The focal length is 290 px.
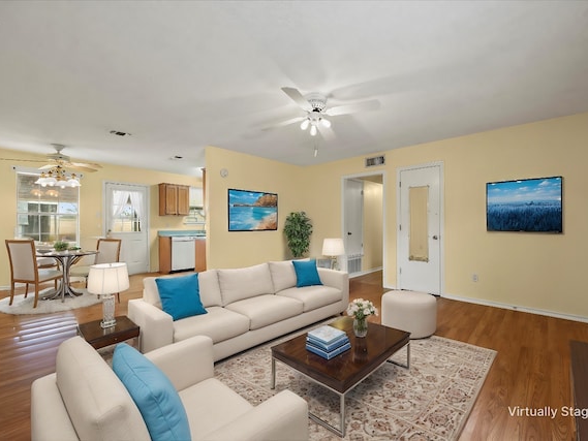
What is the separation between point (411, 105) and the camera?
3330 millimetres

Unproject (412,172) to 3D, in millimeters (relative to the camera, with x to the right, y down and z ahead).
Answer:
(2094, -838, 5102)

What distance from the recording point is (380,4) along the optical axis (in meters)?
1.82

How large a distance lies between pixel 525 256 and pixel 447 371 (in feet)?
8.61

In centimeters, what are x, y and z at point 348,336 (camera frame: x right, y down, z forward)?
(45, 95, 238)

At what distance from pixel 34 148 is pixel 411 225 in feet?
22.5

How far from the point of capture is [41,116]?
3.62 m

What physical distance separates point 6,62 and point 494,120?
527cm

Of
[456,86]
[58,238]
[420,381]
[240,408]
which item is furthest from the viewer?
[58,238]

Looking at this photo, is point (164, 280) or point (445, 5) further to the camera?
point (164, 280)

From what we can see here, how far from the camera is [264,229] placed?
5.90 metres

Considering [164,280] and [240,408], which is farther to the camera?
[164,280]

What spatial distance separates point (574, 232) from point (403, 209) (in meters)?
2.24

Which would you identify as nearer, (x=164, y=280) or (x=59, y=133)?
(x=164, y=280)

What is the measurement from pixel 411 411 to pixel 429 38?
105 inches

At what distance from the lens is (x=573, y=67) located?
2535 mm

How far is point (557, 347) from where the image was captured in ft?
9.45

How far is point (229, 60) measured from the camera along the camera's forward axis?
2429 mm

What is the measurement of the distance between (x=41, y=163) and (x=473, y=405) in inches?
296

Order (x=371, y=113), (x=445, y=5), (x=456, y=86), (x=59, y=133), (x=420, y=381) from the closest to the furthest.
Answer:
(x=445, y=5) < (x=420, y=381) < (x=456, y=86) < (x=371, y=113) < (x=59, y=133)

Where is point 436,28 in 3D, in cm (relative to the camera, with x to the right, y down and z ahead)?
(100, -135, 203)

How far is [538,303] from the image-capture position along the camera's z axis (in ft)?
12.9

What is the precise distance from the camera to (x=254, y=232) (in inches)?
226
